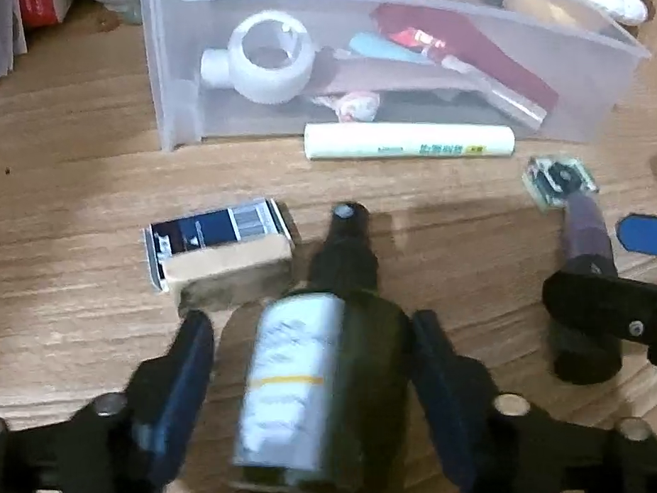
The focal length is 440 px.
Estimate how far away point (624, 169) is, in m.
0.223
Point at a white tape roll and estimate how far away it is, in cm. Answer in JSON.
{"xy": [269, 31], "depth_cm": 15.6}
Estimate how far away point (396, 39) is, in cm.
16.7
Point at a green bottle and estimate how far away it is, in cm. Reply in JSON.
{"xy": [321, 435], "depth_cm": 8.2}
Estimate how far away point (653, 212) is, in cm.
19.9
